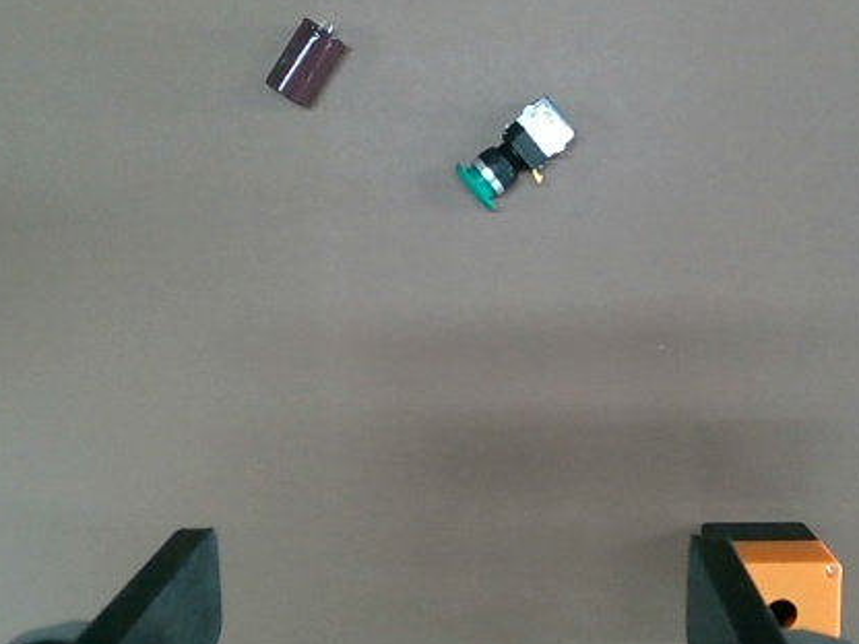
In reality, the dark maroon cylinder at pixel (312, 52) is 3.1 centimeters wide.
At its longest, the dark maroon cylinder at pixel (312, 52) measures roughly 5.4 centimeters.
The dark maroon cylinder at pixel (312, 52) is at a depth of 52.4 centimeters.
